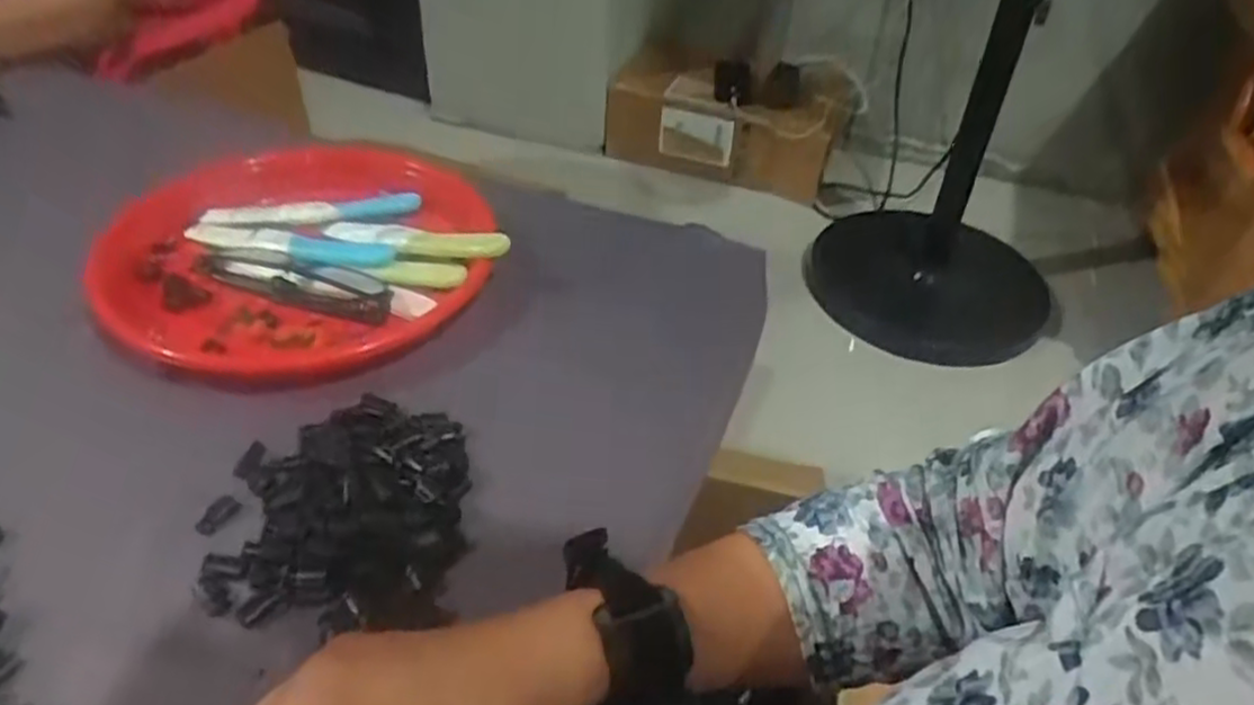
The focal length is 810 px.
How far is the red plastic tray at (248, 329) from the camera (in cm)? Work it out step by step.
Opposite edges: (86, 298), (498, 227)
Real size ≈ 28.6 cm
Apparent size = √((498 − 86)² + (298 − 227)²) = 418 px
Depth = focal length × real size / apparent size = 810 × 28.6 / 418 = 55.4 cm
